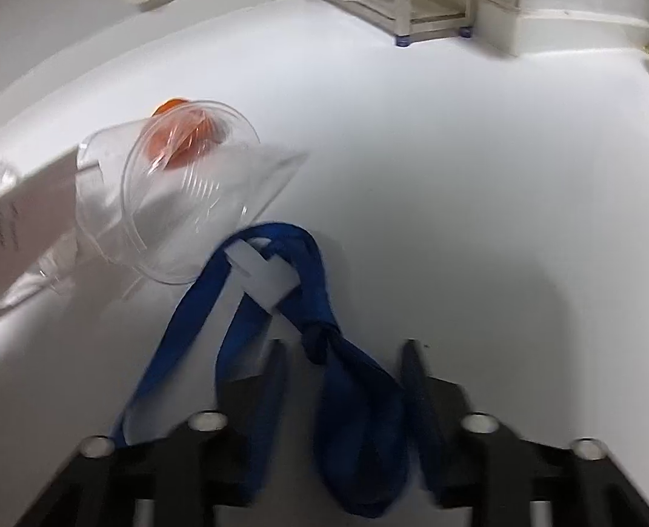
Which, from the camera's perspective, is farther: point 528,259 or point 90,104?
point 90,104

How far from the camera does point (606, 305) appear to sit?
0.128 meters

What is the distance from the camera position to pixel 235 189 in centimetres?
18.5

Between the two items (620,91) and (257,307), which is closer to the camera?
(257,307)

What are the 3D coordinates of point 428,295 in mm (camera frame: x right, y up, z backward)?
(41, -13, -141)

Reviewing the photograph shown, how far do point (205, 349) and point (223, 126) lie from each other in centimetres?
14.0

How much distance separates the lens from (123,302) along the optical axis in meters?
0.153

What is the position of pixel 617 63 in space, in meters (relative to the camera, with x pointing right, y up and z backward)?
(0.309, 0.217, -0.262)

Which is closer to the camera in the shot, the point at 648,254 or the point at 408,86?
the point at 648,254

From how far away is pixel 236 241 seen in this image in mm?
161

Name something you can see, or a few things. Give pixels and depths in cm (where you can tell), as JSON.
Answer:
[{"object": "clear plastic cup", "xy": [183, 199]}, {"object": "blue strap", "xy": [358, 417], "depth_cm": 11.1}]

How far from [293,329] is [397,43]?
254mm

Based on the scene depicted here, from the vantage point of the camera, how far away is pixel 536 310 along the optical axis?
0.132 meters

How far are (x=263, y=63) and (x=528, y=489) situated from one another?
1.010 feet

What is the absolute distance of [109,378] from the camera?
0.436ft

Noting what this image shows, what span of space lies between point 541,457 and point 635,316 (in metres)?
0.109

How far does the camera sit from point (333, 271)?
0.152 meters

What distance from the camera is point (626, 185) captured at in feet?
0.543
